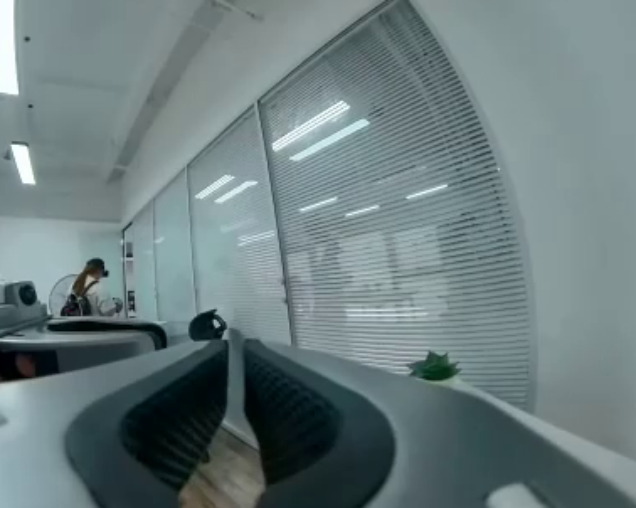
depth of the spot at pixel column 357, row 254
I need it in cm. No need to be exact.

Approx. 125 centimetres

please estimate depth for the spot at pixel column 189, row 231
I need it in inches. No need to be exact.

Approx. 92 inches

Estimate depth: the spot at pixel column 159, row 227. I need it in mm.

Approx. 2939 millimetres

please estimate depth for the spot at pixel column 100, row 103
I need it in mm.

Approx. 2244 millimetres

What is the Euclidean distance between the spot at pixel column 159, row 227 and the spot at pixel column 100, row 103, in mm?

Approx. 2057 millimetres

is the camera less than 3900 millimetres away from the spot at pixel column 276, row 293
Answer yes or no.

Yes

